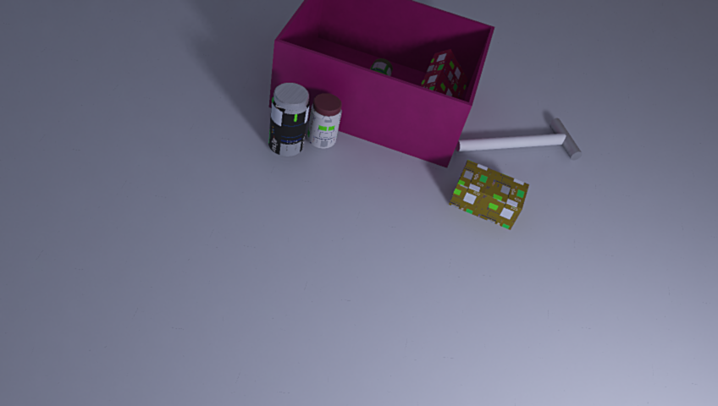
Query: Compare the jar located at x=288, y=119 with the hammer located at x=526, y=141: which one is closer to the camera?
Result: jar
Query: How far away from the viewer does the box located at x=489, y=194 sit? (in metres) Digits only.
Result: 1.17
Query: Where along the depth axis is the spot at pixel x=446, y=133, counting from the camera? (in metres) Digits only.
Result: 1.23
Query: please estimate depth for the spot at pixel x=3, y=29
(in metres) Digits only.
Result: 1.34
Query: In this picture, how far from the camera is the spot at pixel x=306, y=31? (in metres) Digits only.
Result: 1.39
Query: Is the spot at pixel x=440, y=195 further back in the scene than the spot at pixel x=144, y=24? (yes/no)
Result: no
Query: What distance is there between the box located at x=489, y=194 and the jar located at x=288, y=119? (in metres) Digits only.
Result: 0.40
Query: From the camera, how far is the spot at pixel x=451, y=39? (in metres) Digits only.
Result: 1.41
